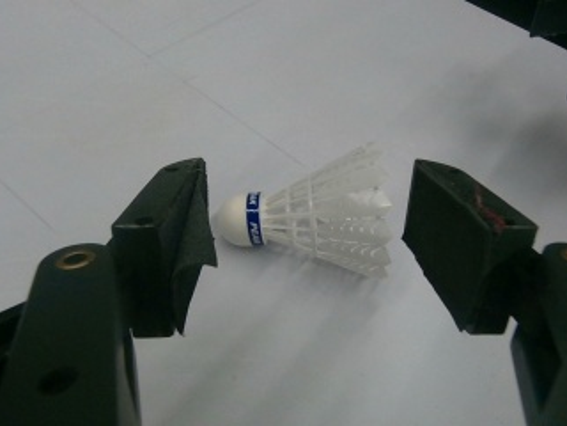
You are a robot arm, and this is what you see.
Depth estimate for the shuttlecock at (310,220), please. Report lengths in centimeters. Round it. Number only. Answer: 17
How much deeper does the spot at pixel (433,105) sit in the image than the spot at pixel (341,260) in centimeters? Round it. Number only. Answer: 11
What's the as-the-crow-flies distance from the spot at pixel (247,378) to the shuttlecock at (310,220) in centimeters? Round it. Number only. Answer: 7
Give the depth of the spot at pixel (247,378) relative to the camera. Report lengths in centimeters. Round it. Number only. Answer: 16
